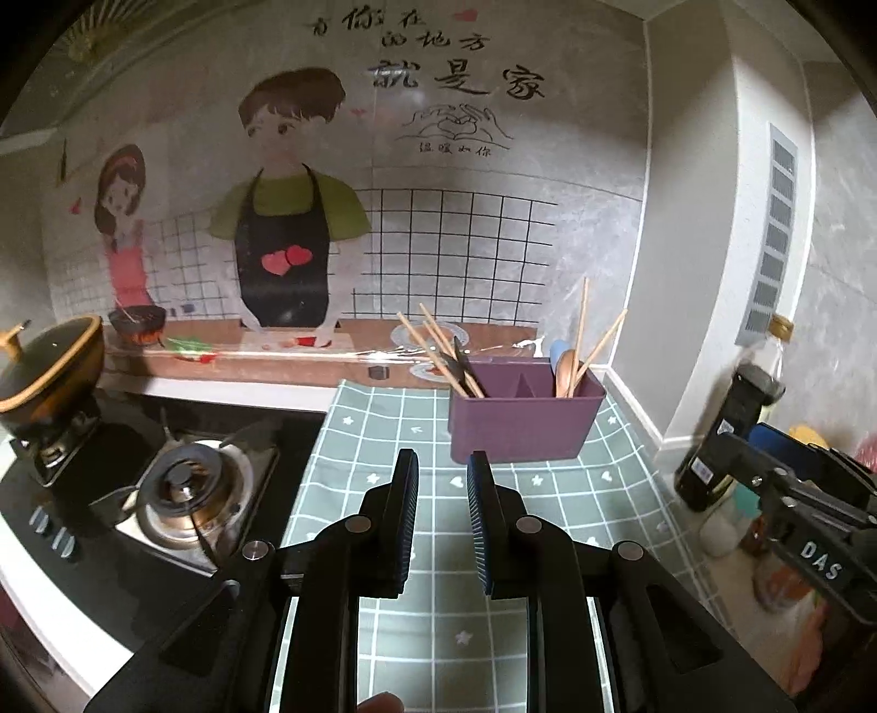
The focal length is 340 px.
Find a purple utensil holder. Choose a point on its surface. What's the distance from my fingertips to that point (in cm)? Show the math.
Where the fingertips would meet: at (439, 459), depth ≈ 13.1 cm
Purple utensil holder: at (519, 424), depth ≈ 38.2 cm
Ahead = object depth − fingertip depth = 38.2 − 13.1 = 25.1 cm
Right of the fingertips ≈ 9.2 cm
Down from the fingertips ≈ 2.7 cm
Total distance = √(ahead² + right² + down²) = √(25.1² + 9.2² + 2.7²) = 26.9 cm
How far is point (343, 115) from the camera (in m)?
0.344
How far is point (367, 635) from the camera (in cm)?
22.0
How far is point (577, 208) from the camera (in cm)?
41.2
